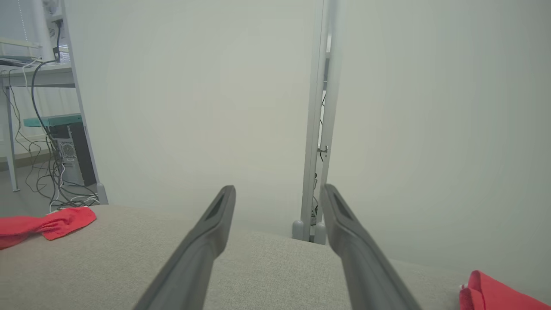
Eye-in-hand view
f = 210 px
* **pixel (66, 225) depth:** 403 millimeters
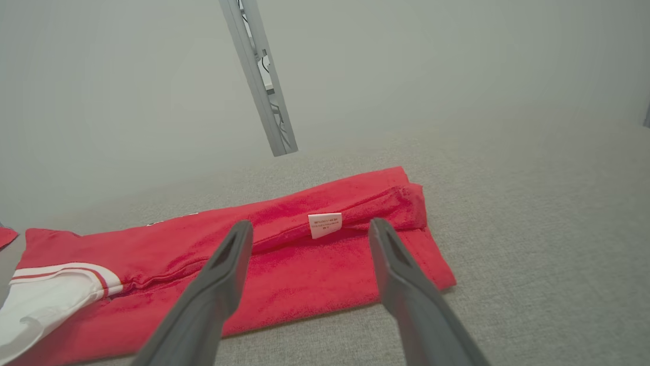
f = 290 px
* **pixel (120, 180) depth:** 811 millimeters
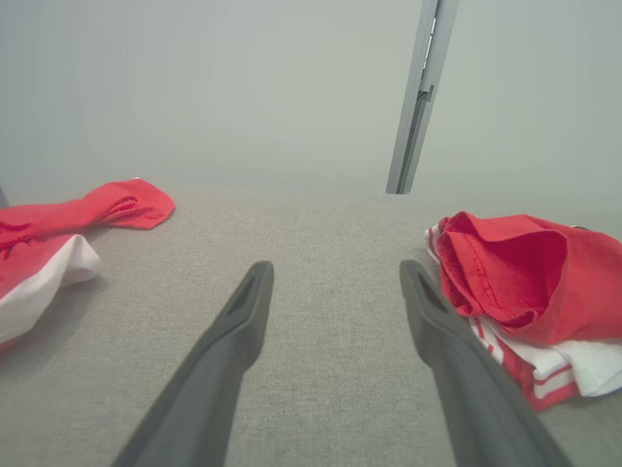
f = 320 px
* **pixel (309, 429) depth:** 174 millimeters
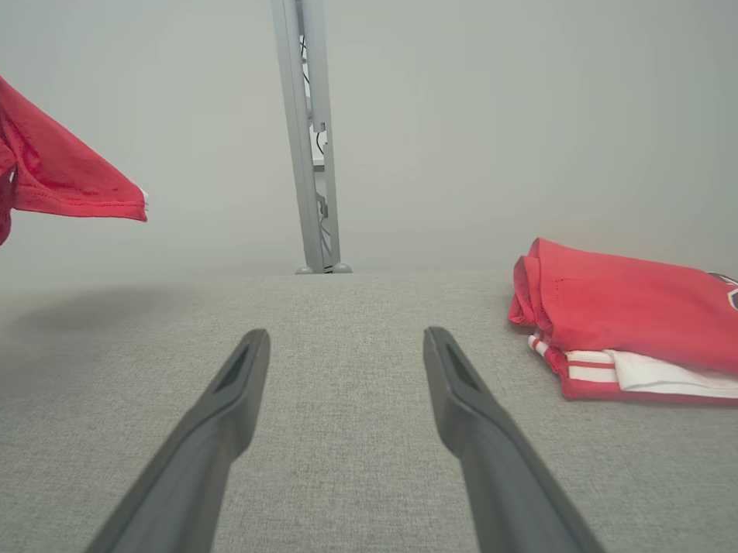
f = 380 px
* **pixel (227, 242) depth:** 754 millimeters
